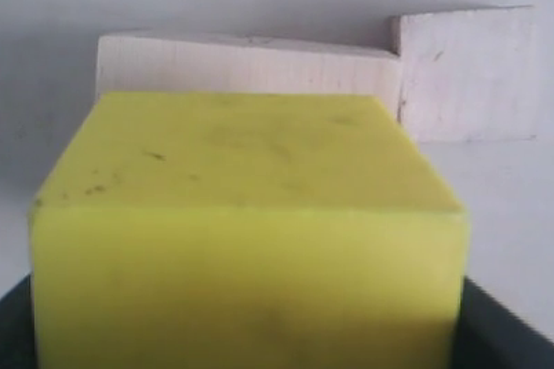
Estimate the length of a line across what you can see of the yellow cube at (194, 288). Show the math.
True size: about 5.5 cm
Opposite edges: (33, 288), (460, 288)
Size in the image = 460 - 33 = 427 px
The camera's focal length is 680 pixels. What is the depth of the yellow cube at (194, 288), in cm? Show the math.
Depth = focal length * true size / size in the image = 680 * 5.5 / 427 = 8.8 cm
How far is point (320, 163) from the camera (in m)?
0.10
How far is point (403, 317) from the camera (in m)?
0.09
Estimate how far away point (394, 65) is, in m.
0.17
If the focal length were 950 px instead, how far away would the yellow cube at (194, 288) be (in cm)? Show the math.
Depth = focal length * true size / size in the image = 950 * 5.5 / 427 = 12.2 cm
